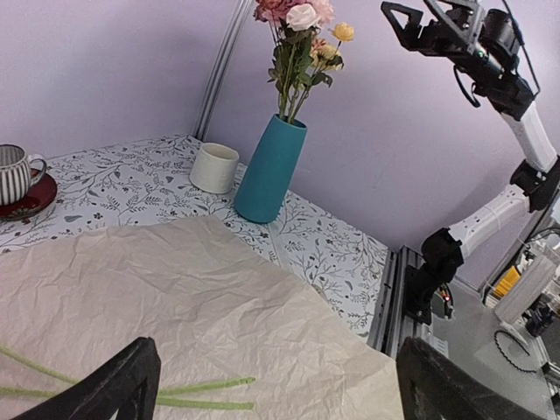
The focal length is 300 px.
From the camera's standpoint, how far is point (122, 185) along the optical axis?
538 millimetres

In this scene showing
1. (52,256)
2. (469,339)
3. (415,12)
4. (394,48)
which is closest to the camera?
(52,256)

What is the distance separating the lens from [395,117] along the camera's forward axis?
2.317 feet

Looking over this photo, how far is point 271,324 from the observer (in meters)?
0.374

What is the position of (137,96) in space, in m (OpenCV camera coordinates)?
(-0.349, -0.273, 0.656)

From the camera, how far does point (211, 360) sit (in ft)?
1.001

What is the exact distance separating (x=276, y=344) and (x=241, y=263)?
0.161 m

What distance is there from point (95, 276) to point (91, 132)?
0.406 meters

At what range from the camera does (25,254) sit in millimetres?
303

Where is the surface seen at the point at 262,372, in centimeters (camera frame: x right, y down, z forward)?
(-1.7, 19.6, 31.5)

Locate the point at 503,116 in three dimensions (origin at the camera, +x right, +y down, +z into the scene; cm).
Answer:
(40.5, -16.0, 41.2)

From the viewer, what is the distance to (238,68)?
84.5 centimetres

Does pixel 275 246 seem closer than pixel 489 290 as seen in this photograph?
Yes

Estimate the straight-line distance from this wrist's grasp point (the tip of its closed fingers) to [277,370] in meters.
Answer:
0.271

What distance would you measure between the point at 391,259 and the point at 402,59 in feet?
1.667

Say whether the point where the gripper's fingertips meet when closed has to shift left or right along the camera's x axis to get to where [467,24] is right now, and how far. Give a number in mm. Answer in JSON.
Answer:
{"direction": "right", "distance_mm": 232}

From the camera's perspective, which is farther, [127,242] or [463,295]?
[463,295]

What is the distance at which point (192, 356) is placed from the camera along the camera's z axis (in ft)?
0.980

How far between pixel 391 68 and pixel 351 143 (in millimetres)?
231

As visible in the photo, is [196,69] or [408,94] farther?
[196,69]

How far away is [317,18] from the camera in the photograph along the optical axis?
37.8 centimetres

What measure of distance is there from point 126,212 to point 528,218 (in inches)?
37.63

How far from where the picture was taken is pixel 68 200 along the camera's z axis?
43.4 cm

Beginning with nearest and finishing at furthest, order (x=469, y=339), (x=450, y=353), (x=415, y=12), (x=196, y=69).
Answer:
(x=415, y=12)
(x=450, y=353)
(x=469, y=339)
(x=196, y=69)

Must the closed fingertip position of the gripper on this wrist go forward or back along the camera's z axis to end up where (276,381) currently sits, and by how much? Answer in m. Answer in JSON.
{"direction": "forward", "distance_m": 0.215}

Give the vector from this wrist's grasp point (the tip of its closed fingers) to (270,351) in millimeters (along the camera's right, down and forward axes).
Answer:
(-9, 129, 248)

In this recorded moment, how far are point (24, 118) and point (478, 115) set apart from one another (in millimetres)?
1009
